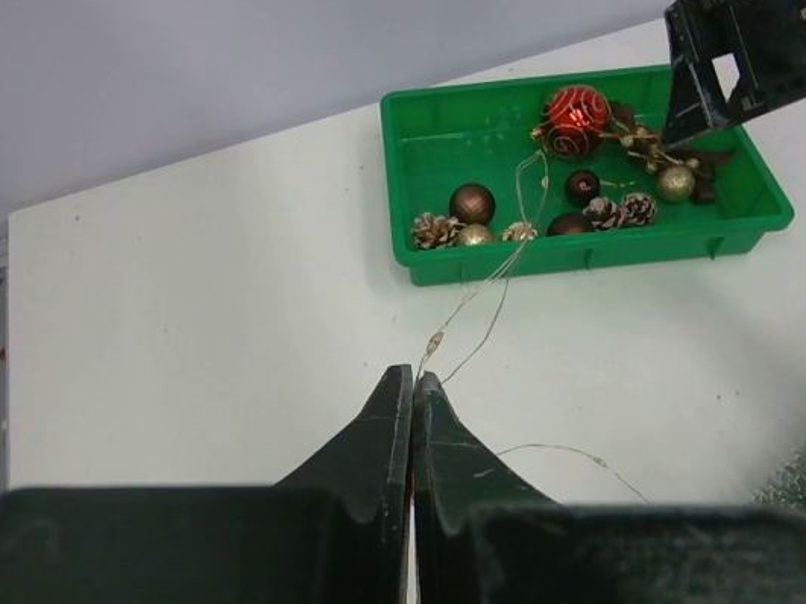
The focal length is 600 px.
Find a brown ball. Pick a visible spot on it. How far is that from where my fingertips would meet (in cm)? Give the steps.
Where the fingertips would meet: at (410, 387), depth: about 14.9 cm
Brown ball: at (471, 202), depth: about 59.6 cm
Ahead = object depth - fingertip depth = 59.6 - 14.9 = 44.7 cm
Right of the fingertips: about 6.4 cm
Down from the fingertips: about -12.7 cm
Straight-line distance = sqrt(ahead^2 + right^2 + down^2) = sqrt(44.7^2 + 6.4^2 + (-12.7)^2) = 46.9 cm
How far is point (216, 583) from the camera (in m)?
0.031
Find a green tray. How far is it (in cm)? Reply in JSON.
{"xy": [448, 135], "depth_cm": 70.7}
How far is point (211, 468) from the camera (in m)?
0.503
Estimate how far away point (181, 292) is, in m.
0.609
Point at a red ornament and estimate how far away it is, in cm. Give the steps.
Location: (576, 116)
Opposite edges: (558, 156), (588, 87)
Size in the image = sqrt((588 - 558)^2 + (156 - 87)^2) = 75 px
True size: about 7.8 cm
Depth = focal length * true size / size in the image = 600 * 7.8 / 75 = 62.4 cm
